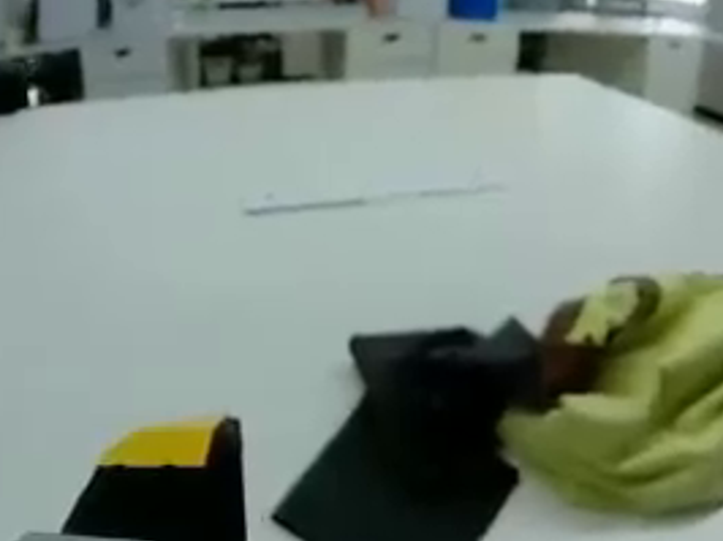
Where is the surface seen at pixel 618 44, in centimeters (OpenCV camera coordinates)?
(140.4, -126.8, 282.5)

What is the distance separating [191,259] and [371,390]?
236mm

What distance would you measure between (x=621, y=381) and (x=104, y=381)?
0.305 m

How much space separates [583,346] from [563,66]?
357.5cm

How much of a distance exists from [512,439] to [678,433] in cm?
8.1

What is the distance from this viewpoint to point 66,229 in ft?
1.758

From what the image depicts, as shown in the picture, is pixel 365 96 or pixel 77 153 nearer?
pixel 77 153

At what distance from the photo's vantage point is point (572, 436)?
238 millimetres

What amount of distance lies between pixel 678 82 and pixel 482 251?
296.7 cm

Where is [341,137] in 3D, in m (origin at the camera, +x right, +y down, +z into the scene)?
(-0.031, -0.176, 0.769)

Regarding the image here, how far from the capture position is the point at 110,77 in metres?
2.147

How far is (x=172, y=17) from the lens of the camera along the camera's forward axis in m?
2.192

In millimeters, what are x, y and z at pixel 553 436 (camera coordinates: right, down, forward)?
(82, 77, 246)

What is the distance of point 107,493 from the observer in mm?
91

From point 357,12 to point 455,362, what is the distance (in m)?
2.655

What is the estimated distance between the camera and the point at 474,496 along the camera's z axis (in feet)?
0.852

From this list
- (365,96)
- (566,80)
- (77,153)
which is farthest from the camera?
(566,80)

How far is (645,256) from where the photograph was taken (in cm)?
44.7

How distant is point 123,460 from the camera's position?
98 mm

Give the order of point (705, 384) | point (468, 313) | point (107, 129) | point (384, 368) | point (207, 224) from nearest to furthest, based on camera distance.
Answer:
point (705, 384) < point (384, 368) < point (468, 313) < point (207, 224) < point (107, 129)

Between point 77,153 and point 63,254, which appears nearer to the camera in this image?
point 63,254

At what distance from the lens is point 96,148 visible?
772 millimetres

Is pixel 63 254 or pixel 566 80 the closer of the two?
pixel 63 254
